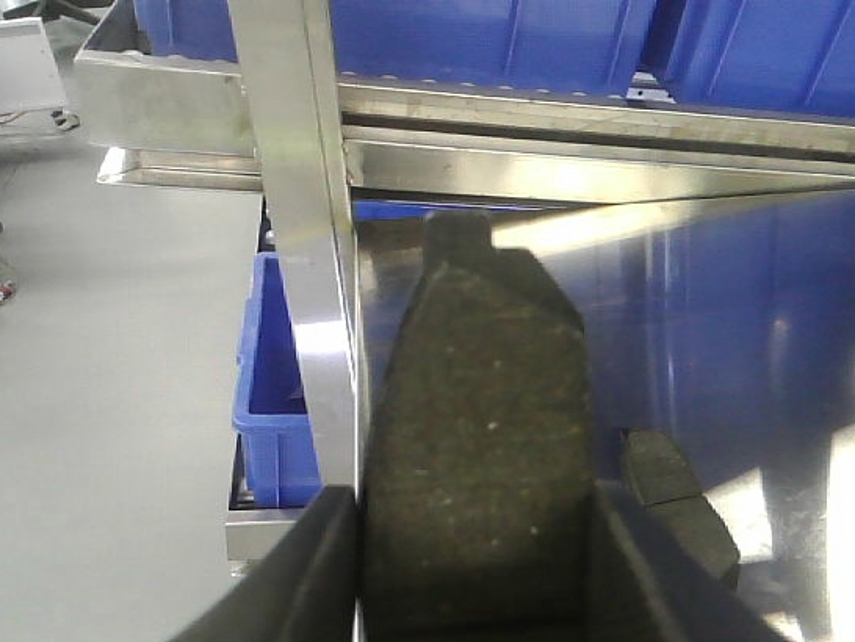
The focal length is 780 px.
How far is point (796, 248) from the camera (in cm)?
60.9
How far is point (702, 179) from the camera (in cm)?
65.9
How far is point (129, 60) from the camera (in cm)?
57.3
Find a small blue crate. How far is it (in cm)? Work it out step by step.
Location: (270, 368)
Endpoints: (248, 302), (288, 506)
Size in pixels = √((288 − 248)² + (506 − 302)²) = 208 px
Actual size ≈ 26.3 cm
Distance from the camera = focal length × actual size / size in pixels = 780 × 26.3 / 208 = 98.6 cm
